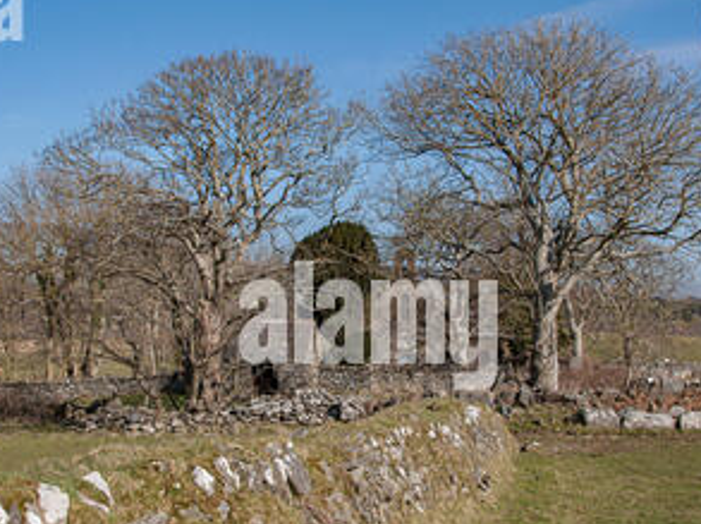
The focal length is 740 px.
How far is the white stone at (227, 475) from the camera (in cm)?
630.9
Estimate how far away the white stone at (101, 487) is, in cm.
527.9
